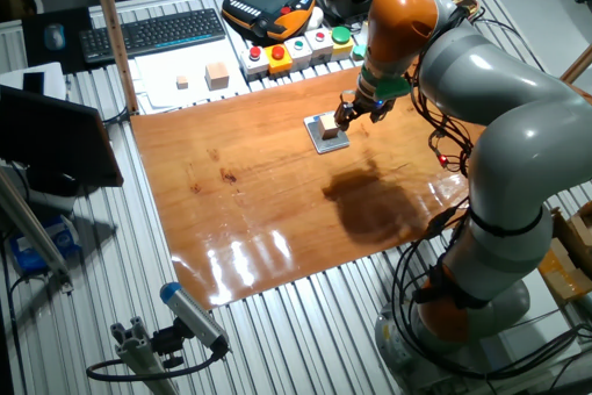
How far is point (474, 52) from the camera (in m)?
0.831
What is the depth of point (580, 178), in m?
0.723
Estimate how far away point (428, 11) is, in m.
0.960
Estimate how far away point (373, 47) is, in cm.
104.7
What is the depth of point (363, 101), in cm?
120.9
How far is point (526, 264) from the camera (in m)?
0.846
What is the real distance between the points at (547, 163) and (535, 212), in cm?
10.0
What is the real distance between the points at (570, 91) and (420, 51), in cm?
32.0
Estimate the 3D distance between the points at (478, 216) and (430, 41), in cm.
36.8
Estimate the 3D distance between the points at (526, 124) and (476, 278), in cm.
29.8
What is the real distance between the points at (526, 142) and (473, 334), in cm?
41.2
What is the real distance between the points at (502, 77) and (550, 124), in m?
0.136
